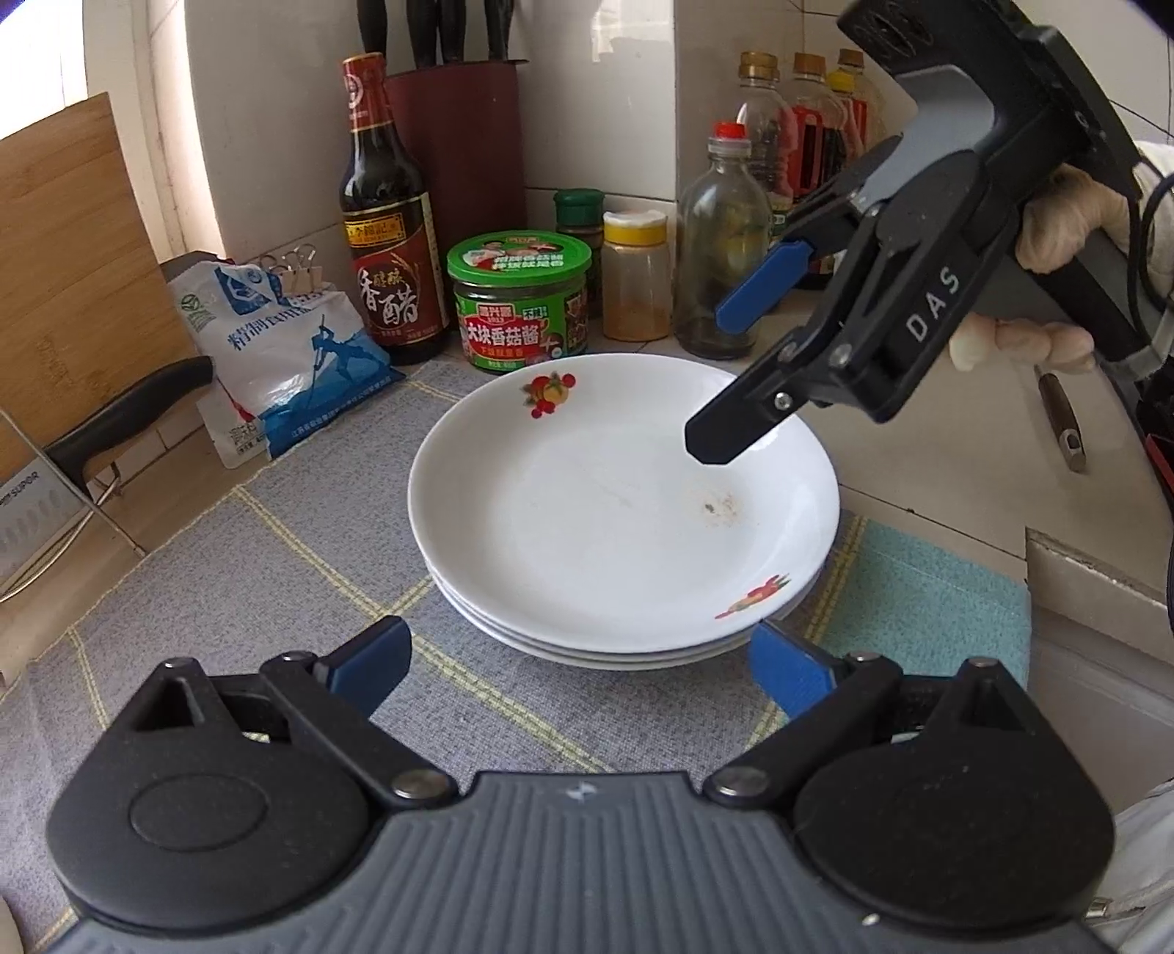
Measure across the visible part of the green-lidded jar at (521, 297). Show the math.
True size ≈ 9.3 cm
Endpoints: (456, 311), (586, 284)
Size in pixels = √((586 − 456)² + (311 − 284)²) = 133 px
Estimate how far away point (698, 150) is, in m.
0.370
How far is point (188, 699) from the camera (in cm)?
7.6
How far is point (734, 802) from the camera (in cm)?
5.4
